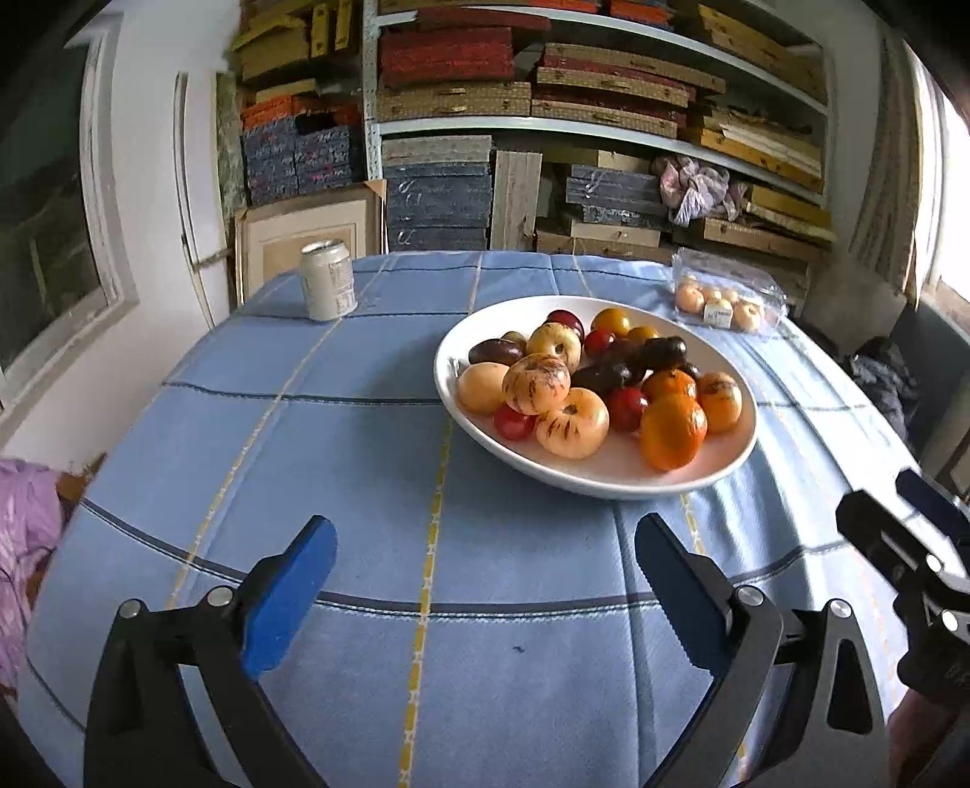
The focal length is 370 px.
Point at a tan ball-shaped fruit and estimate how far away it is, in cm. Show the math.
Location: (537, 381)
Edges: (502, 384), (570, 384)
Size in pixels = 570 - 502 = 68 px
Real size ≈ 3.9 cm
Depth = focal length * real size / size in pixels = 370 * 3.9 / 68 = 21.2 cm
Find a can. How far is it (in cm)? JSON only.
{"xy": [325, 261], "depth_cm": 36.4}
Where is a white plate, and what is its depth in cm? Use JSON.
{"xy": [614, 471], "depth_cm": 21.9}
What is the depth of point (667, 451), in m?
0.203
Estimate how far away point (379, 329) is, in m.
0.390
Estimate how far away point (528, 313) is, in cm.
35.6
